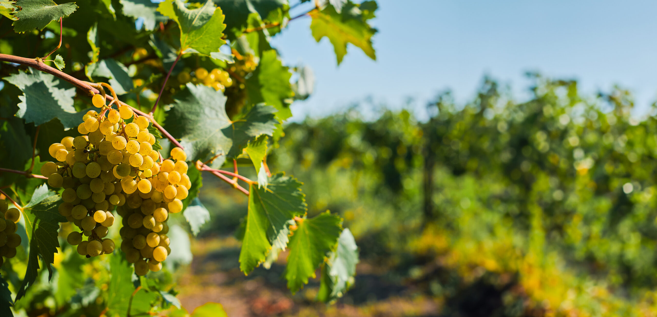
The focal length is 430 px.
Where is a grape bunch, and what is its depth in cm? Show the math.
Position in the image: (115, 178)
Edge pixels: (93, 97), (144, 273)
Size in the image = √((144 - 93)² + (273 - 97)²) = 183 px
True size ≈ 18.1 cm
Depth = focal length × true size / size in the image = 430 × 18.1 / 183 = 42.5 cm
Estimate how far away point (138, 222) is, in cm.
47.6
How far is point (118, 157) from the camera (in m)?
0.414
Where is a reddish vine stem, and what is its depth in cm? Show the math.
Position in the image: (164, 84)
Edge pixels: (150, 114), (180, 52)
Size in the image = √((180 - 150)² + (114 - 52)²) = 69 px
True size ≈ 7.7 cm
Depth = focal length × true size / size in the image = 430 × 7.7 / 69 = 48.0 cm
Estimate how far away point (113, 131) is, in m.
0.414
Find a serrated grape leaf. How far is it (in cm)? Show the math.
Position in the image: (41, 234)
Edge pixels: (20, 298), (47, 186)
Size in the image = √((47 - 20)² + (298 - 186)²) = 115 px
True size ≈ 12.2 cm
Depth = focal length × true size / size in the image = 430 × 12.2 / 115 = 45.6 cm
